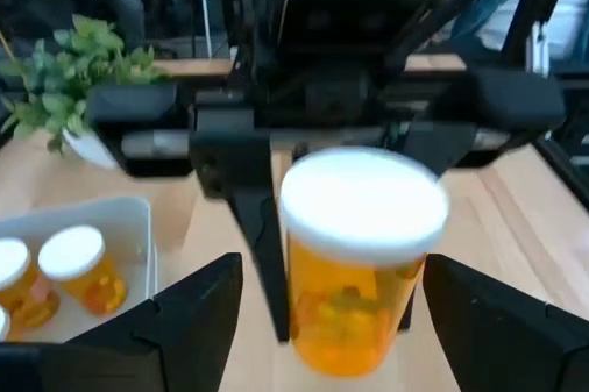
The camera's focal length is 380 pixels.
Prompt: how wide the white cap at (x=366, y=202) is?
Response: Maybe 4.3 cm.

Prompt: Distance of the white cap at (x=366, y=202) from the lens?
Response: Close to 9.7 cm.

